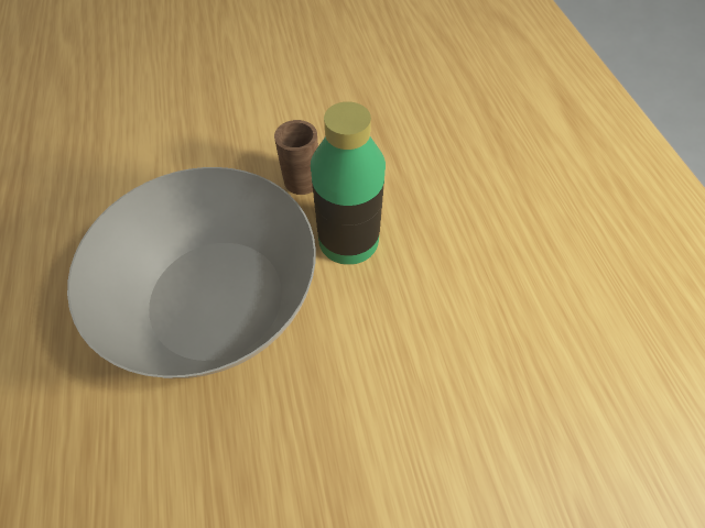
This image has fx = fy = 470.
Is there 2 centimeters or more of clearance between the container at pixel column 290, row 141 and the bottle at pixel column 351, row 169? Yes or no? Yes.
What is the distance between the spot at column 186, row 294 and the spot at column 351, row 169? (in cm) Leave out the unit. 18
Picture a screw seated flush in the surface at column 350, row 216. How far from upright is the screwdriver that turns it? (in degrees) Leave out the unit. 90
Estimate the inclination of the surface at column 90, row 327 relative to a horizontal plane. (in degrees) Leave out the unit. 71
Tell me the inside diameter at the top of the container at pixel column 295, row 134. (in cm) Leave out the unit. 3
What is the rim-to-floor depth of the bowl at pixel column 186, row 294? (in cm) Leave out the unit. 6
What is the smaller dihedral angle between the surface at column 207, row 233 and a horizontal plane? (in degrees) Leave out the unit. 57
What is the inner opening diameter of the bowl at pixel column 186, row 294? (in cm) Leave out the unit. 17
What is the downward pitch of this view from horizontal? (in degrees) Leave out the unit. 59
